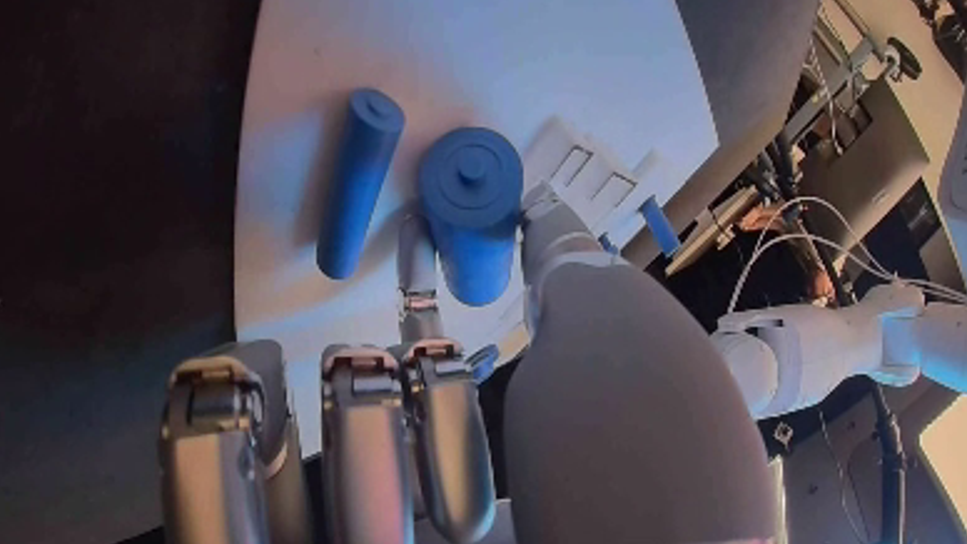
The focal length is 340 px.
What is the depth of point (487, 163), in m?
0.108
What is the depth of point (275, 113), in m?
0.065
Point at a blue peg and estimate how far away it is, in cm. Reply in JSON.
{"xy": [360, 180], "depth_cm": 7.8}
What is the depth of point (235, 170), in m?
0.071
